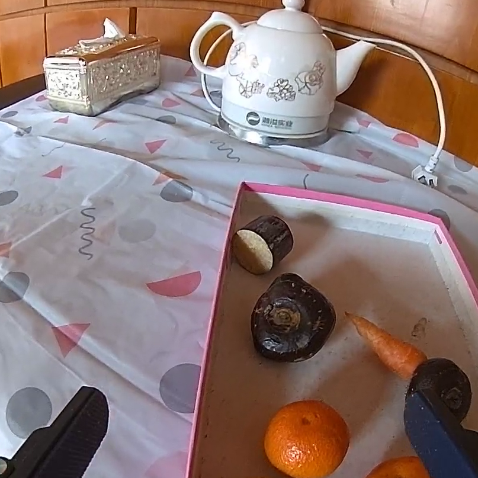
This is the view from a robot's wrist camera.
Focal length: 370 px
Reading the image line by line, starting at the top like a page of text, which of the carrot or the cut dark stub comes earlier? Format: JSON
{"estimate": "the cut dark stub"}
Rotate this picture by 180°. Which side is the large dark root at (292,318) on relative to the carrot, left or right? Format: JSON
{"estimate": "right"}
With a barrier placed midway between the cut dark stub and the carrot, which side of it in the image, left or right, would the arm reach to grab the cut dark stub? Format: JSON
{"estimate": "left"}
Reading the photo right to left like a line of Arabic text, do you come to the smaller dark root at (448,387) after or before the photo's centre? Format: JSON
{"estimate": "before"}
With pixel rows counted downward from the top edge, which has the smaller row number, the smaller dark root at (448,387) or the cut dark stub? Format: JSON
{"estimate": "the cut dark stub"}
